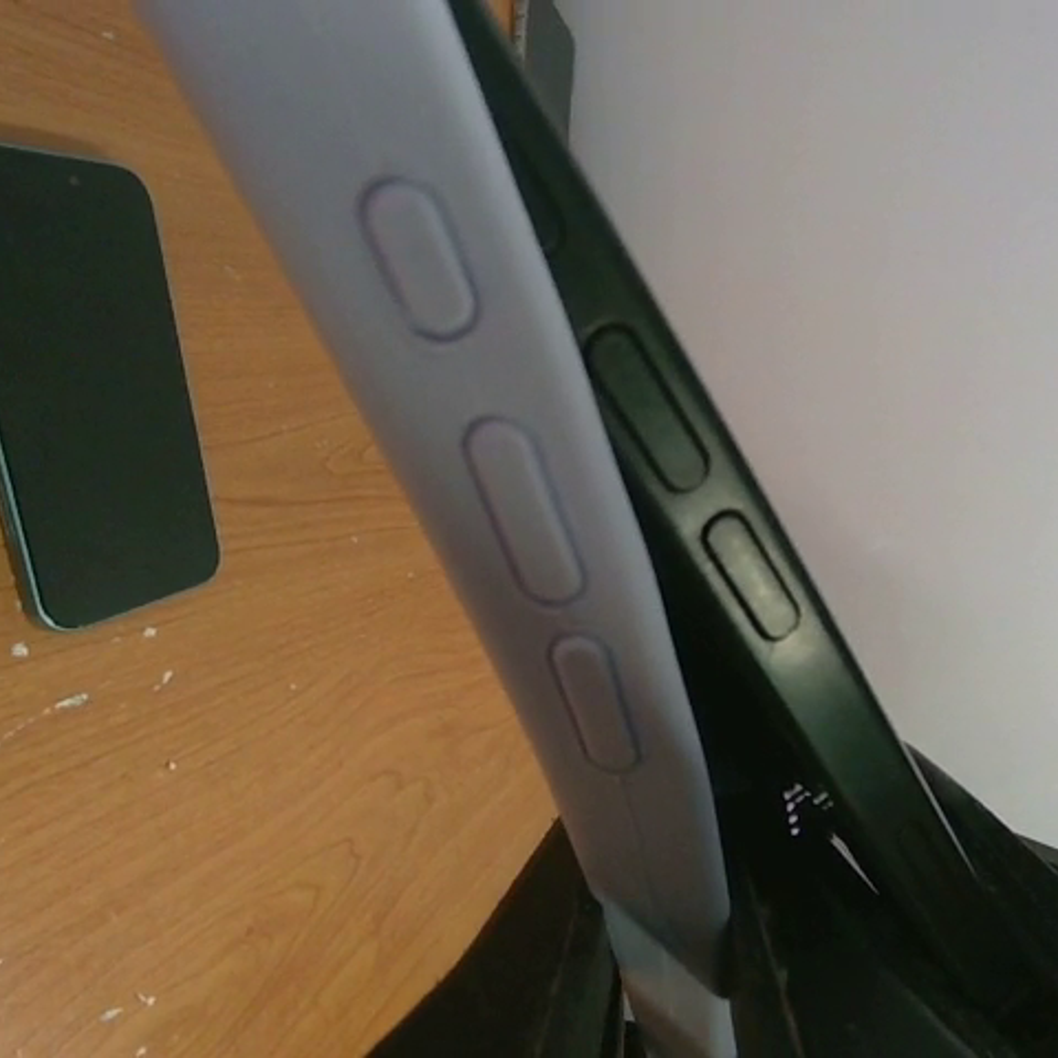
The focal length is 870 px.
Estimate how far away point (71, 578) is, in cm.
26.9
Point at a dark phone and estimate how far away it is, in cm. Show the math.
Pixel: (67, 329)
Endpoints: (30, 151), (121, 612)
Apparent size = sqrt((121 - 30)^2 + (612 - 151)^2) = 470 px
Real size: about 14.5 cm
Depth = focal length * real size / apparent size = 870 * 14.5 / 470 = 26.8 cm
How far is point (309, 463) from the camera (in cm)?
38.0
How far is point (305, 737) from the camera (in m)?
0.373
